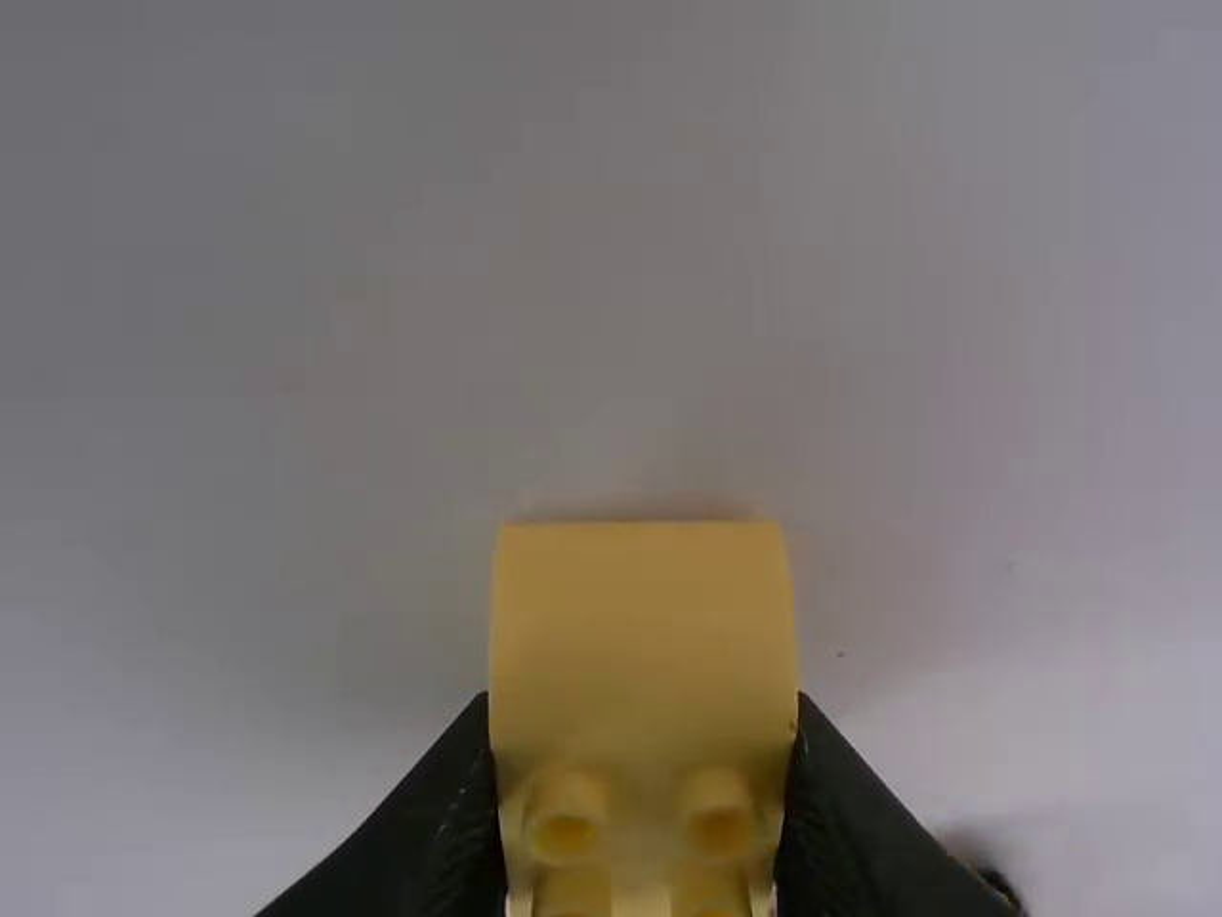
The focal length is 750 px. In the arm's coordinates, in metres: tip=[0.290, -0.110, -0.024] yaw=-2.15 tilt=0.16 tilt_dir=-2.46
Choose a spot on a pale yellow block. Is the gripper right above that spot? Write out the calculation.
Pale yellow block: at (642, 696)
Spot straight below the gripper: (631, 736)
Gap right in the image: about 0.000 m
Gap up in the image: about 0.018 m
Image right, in the arm's axes = (cos(yaw), sin(yaw)) = (cos(-2.15), sin(-2.15)) = (-0.547, -0.837)
Image up, in the arm's axes = (-sin(yaw), cos(yaw)) = (0.837, -0.547)
Move = gap right * image right + gap up * image up = 0.000 * (-0.547, -0.837) + 0.018 * (0.837, -0.547) = (0.015, -0.010) m
Target = tip + move = (0.290, -0.110) + (0.015, -0.010) = (0.305, -0.120) m
Distance to move = sqrt(0.015^2 + (-0.010)^2) = 0.018 m
Lined up (within 0.02 m)? 0.018 < 0.02, so yes
